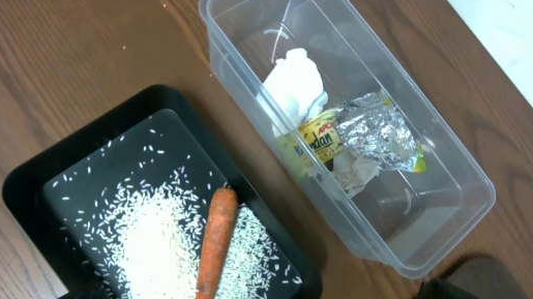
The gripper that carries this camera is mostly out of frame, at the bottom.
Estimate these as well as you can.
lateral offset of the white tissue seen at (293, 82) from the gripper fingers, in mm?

right 35 millimeters

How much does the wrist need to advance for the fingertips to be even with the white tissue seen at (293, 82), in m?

0.316 meters

